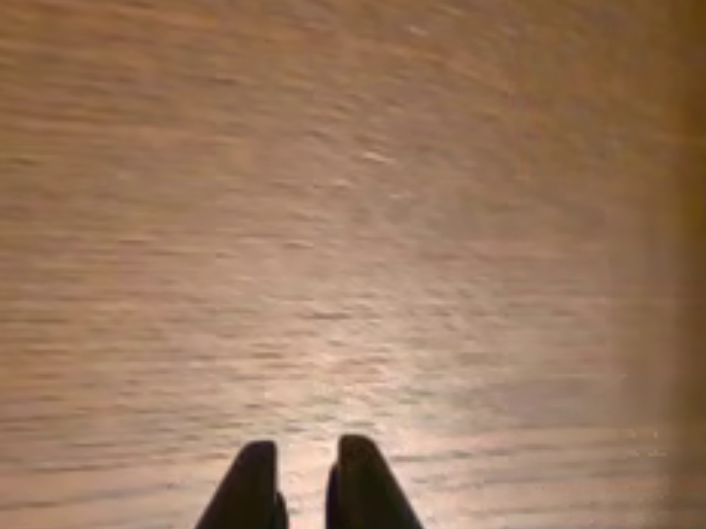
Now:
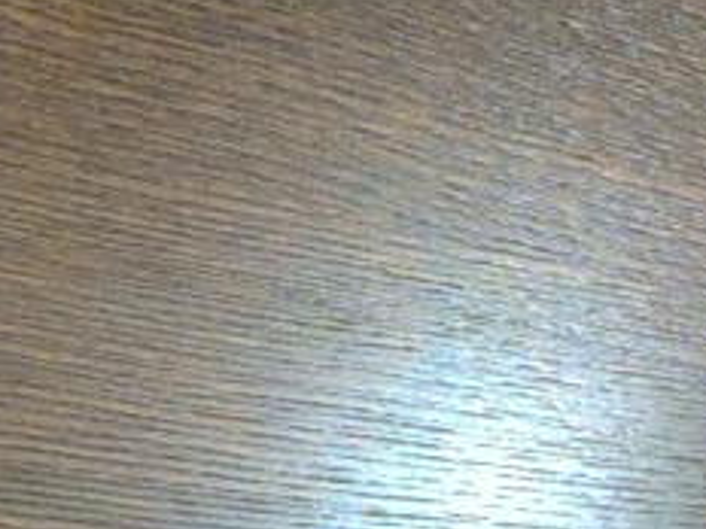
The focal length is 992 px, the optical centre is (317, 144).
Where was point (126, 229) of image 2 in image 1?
out of view
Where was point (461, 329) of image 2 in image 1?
[48, 210]
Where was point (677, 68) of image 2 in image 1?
out of view
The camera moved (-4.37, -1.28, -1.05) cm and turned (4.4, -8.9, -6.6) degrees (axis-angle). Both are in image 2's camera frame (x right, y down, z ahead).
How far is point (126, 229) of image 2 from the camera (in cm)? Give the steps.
In image 1: out of view, so can't triangulate
Depth ≈ 15.4 cm
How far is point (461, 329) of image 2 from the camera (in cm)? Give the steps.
In image 1: (48, 210)
Lens distortion: small
Corrected for the turn = (48, 210) rotated by (-4.4, 8.9, 6.6) degrees = (197, 262)
Parallax in x = 197 - 461 = -264 px
Pixels from centre = 197 - 317 = -120 px
Depth = (focal length * move right - pixels from centre * move ahead) / parallax = (992 * (-4.37) - (-120) * (-1.05)) / (-264) = (-4335.04 - 126) / (-264) = -4461.04 / (-264) = 16.9 cm
